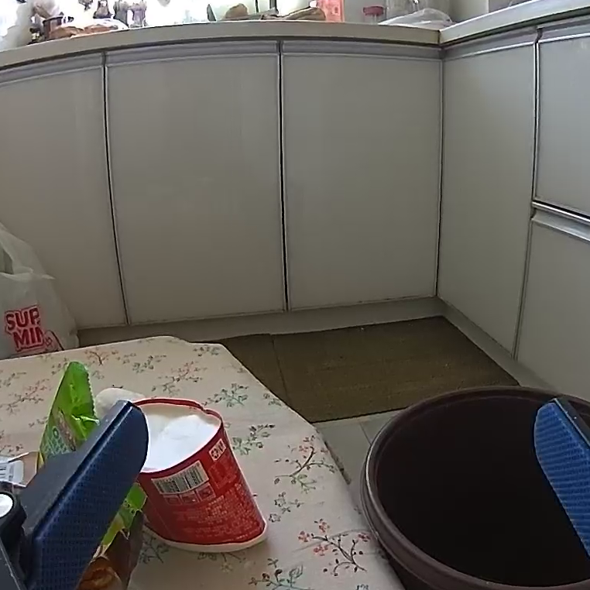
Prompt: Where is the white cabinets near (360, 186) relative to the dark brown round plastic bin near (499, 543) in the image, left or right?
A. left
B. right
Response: A

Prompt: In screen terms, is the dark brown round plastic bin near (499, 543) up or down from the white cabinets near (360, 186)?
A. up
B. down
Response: B

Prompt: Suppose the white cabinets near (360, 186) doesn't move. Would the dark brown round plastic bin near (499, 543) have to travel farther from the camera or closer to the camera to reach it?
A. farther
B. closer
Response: A

